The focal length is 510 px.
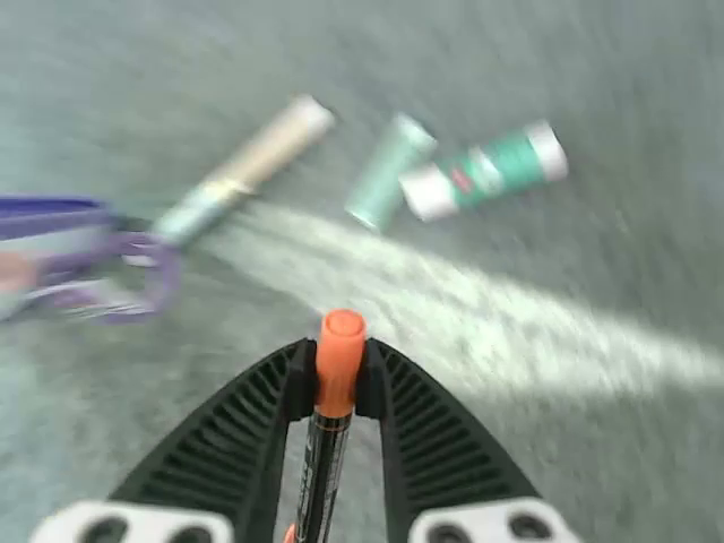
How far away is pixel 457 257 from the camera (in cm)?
27.6

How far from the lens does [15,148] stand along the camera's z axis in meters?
0.323

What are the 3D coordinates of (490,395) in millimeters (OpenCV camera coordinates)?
(60, 64, 265)

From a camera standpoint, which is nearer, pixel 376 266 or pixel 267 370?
pixel 267 370

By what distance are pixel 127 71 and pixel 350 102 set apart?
0.143 metres

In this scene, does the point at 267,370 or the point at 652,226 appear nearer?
the point at 267,370

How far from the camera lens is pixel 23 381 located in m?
0.302

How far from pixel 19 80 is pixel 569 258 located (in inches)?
14.00

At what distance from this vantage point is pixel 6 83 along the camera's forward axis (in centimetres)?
32.9

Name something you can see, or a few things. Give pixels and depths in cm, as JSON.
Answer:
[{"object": "marker", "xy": [337, 363], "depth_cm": 12.2}, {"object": "green-white tube", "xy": [487, 172], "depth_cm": 26.1}]

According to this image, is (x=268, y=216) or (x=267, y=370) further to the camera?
(x=268, y=216)

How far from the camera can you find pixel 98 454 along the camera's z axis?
0.289m

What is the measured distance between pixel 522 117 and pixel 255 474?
0.248 meters

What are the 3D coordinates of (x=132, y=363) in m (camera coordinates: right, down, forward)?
(-0.138, 0.052, 0.293)

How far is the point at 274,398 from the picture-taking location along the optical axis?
107 mm

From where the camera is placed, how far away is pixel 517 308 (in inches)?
10.56

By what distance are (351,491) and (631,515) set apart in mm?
138

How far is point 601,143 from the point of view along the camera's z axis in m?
0.272
